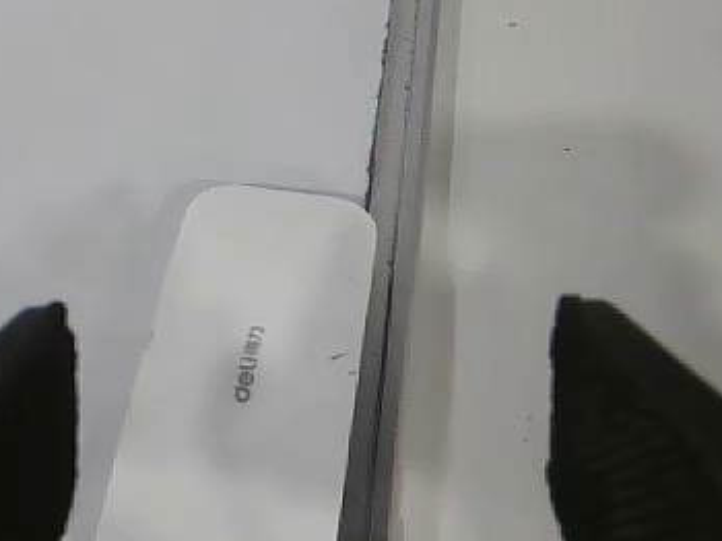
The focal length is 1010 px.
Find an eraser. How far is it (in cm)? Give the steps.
Pixel: (240, 411)
Endpoints: (133, 394), (350, 430)
Size in pixels = √((350 − 133)² + (430 − 394)²) = 220 px
Physical size ≈ 6.2 cm
Depth = focal length × physical size ÷ size in pixels = 1010 × 6.2 ÷ 220 = 28.5 cm
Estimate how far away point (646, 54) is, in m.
0.42
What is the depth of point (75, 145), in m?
0.38
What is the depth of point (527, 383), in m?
0.33
